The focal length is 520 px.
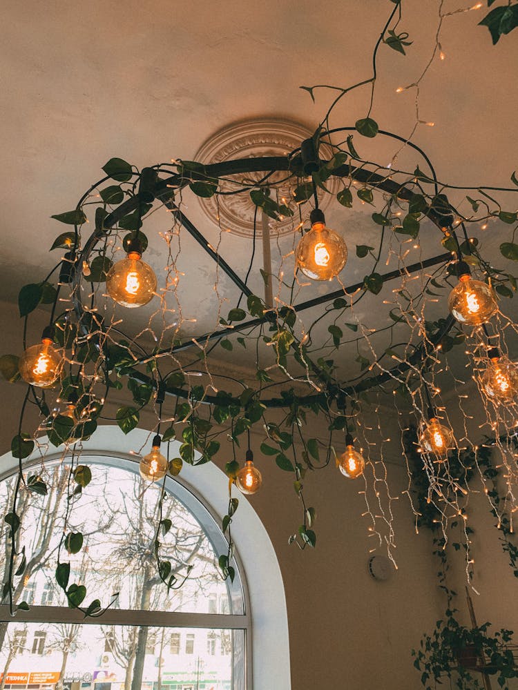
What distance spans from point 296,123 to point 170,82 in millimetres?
481

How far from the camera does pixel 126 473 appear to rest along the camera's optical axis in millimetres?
3424

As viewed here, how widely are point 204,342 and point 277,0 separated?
1.97 m

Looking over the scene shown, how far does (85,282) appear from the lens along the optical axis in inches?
109

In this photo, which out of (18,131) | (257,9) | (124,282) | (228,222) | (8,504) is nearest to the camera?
(124,282)

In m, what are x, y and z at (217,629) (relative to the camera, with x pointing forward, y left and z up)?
(3.29, 0.26, -1.82)

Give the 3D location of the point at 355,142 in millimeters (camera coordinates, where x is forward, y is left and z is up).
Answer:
(2061, -385, 810)

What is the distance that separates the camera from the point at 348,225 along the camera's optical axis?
2479 mm

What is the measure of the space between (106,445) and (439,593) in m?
2.57

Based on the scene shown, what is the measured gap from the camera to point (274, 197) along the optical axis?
7.26 feet

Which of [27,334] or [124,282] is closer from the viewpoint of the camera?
[124,282]

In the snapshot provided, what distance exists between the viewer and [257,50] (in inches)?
68.3

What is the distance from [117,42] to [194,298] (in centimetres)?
147

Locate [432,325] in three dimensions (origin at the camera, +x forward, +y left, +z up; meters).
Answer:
(1.91, -0.64, 0.07)

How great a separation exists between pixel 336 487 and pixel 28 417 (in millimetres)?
2073

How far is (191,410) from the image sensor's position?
1.66 meters

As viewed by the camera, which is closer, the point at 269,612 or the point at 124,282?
the point at 124,282

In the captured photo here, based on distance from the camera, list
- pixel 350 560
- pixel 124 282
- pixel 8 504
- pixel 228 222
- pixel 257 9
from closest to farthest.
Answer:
pixel 124 282, pixel 257 9, pixel 228 222, pixel 8 504, pixel 350 560

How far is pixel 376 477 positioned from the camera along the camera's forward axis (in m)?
3.75

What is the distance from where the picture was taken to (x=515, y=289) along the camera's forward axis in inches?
54.9

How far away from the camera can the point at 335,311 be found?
3094 mm

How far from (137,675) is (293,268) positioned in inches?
95.9

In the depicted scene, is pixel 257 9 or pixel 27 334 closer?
pixel 257 9
